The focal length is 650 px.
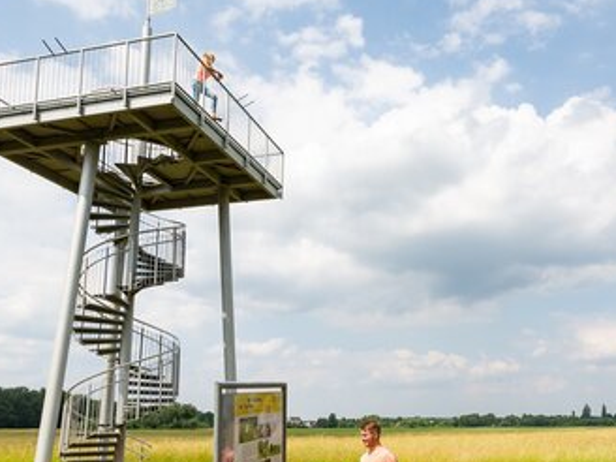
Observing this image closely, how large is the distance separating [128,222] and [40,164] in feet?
8.76

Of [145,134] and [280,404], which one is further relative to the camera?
[145,134]

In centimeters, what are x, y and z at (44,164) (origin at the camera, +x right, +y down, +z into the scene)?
(-664, -166, 1678)

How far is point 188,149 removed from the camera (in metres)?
16.0

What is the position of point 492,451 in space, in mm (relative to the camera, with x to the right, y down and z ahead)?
(7397, 8822, 25306)

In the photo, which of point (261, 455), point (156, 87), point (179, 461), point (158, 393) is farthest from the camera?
point (179, 461)

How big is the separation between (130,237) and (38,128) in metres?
3.19

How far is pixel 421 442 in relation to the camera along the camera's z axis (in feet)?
108

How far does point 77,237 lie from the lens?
14752 mm

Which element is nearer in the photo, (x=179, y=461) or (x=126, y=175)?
(x=126, y=175)

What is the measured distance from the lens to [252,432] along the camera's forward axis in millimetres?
7513

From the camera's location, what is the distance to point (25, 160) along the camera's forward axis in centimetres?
1640

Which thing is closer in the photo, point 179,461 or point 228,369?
point 228,369

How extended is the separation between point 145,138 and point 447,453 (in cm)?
1750

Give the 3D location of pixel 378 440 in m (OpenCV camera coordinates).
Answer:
(0.81, 2.41, 7.32)

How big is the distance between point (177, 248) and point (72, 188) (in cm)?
390

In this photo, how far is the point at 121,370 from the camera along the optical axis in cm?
1554

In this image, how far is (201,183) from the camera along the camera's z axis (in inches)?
723

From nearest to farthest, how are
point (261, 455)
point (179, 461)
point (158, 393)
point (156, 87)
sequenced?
1. point (261, 455)
2. point (156, 87)
3. point (158, 393)
4. point (179, 461)

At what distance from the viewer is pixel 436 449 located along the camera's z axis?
1064 inches

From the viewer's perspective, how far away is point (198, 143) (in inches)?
621

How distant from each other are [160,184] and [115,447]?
694 cm

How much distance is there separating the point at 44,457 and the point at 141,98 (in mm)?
7775
